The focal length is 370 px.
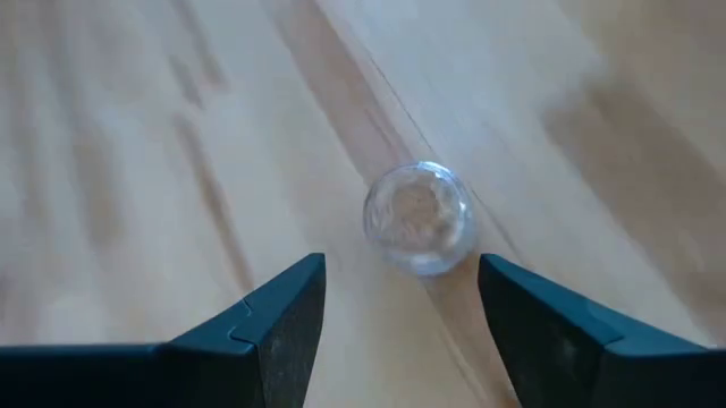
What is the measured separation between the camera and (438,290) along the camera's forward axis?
6.63 inches

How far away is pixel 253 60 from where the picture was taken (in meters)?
0.216

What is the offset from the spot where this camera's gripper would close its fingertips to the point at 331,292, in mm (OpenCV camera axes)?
(-29, 24, 72)

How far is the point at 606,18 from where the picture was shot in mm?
168

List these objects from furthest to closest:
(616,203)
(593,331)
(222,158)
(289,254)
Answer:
(222,158)
(289,254)
(616,203)
(593,331)

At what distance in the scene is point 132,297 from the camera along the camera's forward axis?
0.697 feet

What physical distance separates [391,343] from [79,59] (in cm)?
28.5

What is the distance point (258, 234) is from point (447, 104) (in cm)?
11.9

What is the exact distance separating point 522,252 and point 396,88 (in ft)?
0.330

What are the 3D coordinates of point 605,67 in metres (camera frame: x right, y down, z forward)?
(0.106, -0.063, 0.165)

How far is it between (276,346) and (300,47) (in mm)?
186

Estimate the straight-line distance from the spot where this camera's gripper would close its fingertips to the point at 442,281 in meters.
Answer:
0.066

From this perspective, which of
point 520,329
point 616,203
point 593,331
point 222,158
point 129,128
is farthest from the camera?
point 129,128

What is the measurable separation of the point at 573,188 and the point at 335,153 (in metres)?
0.114

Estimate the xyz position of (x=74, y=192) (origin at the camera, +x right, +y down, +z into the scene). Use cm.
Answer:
(-19.3, -0.9, 23.8)

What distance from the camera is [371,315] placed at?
17.5 centimetres

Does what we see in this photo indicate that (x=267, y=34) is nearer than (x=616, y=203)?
No

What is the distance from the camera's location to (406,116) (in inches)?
7.32

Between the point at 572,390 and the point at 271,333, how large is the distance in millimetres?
54

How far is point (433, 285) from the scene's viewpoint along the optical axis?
0.556ft

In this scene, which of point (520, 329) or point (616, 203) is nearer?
point (520, 329)

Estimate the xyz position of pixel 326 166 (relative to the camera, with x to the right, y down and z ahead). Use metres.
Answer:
(-0.023, -0.021, 0.193)

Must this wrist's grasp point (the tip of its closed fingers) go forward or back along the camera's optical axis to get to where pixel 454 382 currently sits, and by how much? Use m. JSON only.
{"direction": "forward", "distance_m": 0.051}

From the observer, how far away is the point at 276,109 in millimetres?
207

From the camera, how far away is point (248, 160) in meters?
0.206

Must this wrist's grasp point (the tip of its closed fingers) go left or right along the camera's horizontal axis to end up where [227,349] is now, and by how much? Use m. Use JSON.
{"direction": "left", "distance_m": 0.032}

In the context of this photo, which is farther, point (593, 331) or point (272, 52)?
point (272, 52)
